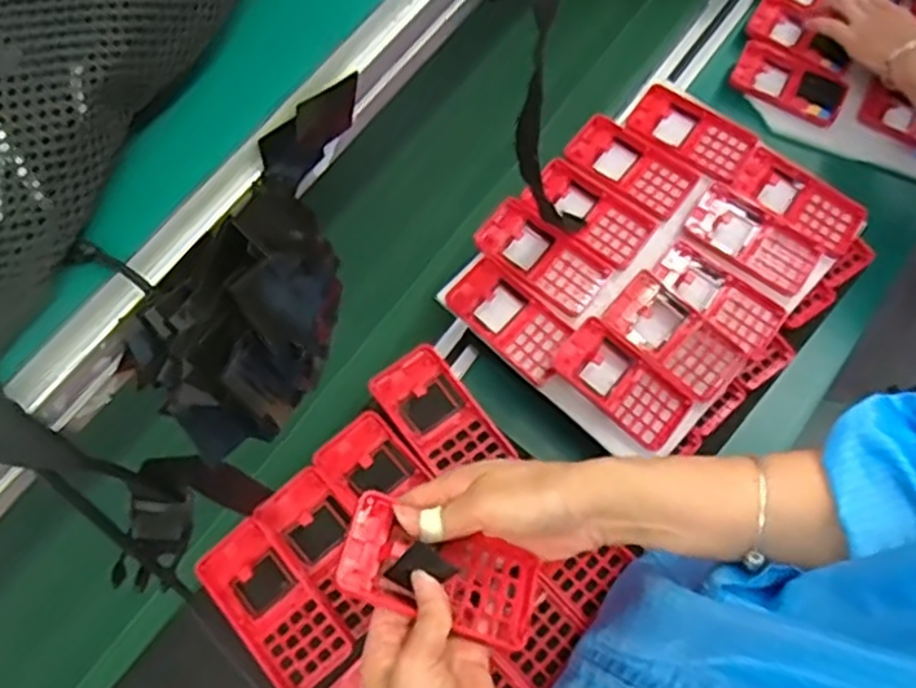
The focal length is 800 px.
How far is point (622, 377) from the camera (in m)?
0.705
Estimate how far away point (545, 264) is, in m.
0.739
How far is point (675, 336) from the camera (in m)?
0.719
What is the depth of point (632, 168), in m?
0.784
